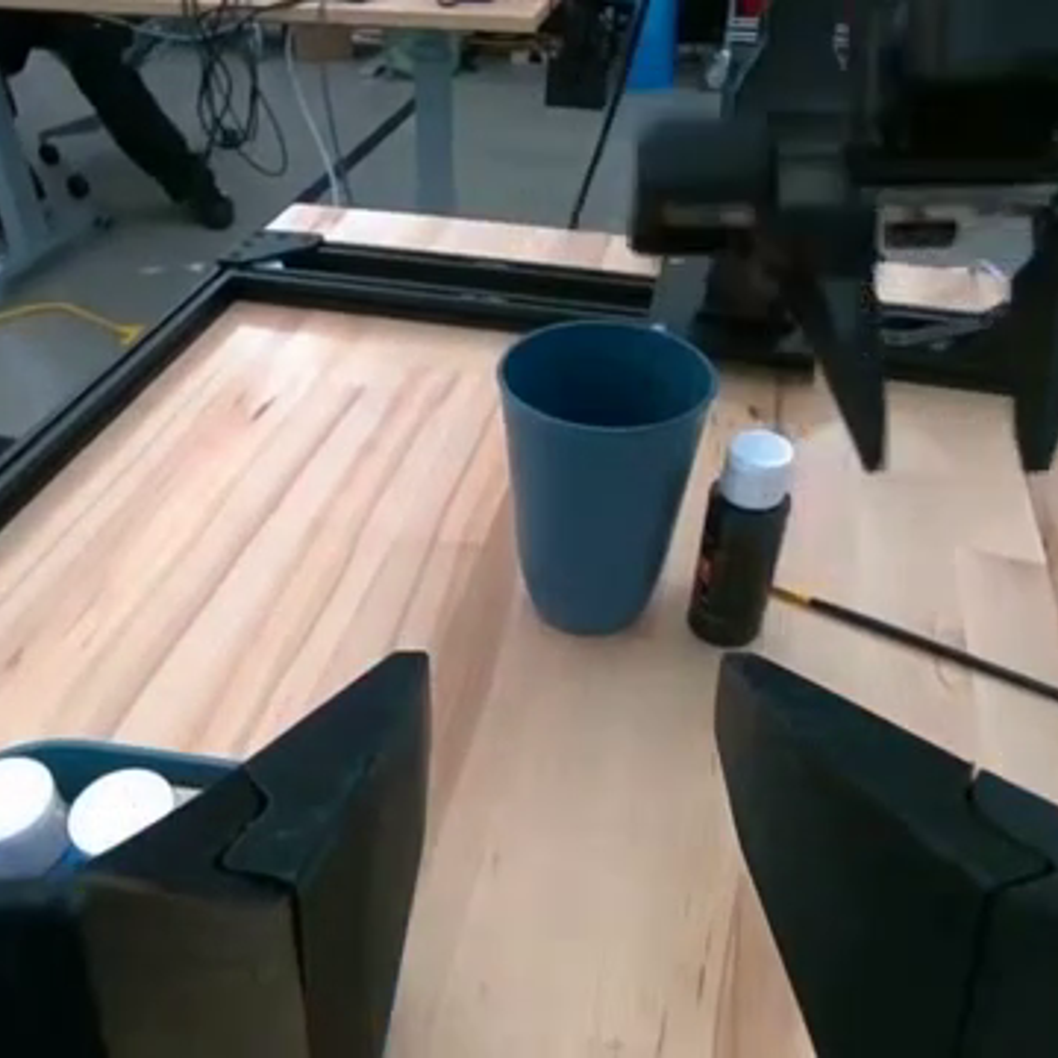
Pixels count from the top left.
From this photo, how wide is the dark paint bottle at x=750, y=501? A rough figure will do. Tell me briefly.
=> About 32mm.
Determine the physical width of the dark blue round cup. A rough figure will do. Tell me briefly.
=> About 69mm, judging by the image.
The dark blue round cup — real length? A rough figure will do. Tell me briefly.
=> around 135mm
